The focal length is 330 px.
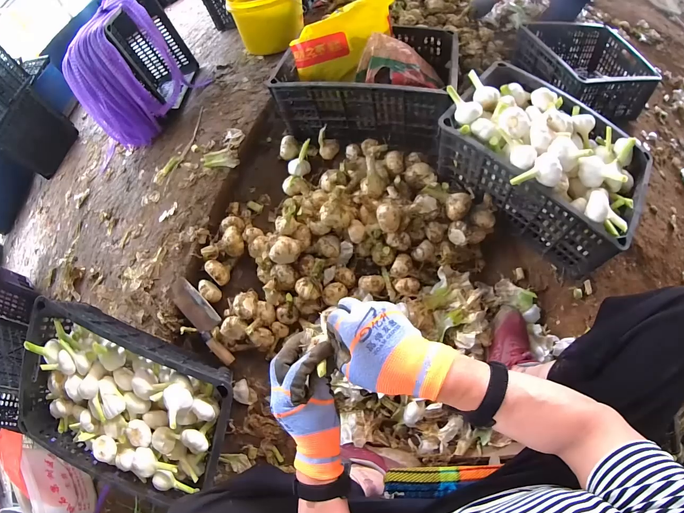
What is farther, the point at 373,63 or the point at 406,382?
the point at 373,63

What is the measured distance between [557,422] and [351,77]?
2.682 ft

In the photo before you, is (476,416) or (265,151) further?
(265,151)

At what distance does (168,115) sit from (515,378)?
113.2 centimetres

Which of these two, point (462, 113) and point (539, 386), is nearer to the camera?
point (539, 386)

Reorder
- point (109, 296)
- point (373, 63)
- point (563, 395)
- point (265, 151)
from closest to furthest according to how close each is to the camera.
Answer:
point (563, 395)
point (373, 63)
point (109, 296)
point (265, 151)

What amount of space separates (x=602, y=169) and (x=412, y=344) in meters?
0.522

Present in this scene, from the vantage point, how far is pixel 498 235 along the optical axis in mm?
686

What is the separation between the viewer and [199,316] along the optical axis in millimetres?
699

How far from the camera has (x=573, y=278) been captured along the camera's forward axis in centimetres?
61.1

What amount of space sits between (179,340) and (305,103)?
0.650 m

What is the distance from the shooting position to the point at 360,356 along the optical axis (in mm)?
298

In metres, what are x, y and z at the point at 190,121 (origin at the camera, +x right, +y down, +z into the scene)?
(-0.478, -0.423, 0.880)

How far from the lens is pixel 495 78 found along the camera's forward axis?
60.7 cm

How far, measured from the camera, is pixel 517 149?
1.702 ft

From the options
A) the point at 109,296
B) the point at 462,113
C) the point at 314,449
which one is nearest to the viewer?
the point at 314,449

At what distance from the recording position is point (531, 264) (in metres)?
0.666

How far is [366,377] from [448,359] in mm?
82

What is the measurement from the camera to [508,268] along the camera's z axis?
26.66 inches

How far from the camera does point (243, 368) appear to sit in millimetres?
704

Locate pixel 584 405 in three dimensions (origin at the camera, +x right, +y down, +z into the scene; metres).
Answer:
(0.239, 0.148, 0.232)

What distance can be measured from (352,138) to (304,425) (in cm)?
71.8

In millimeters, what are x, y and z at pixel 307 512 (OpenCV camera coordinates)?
(-45, 283, 281)
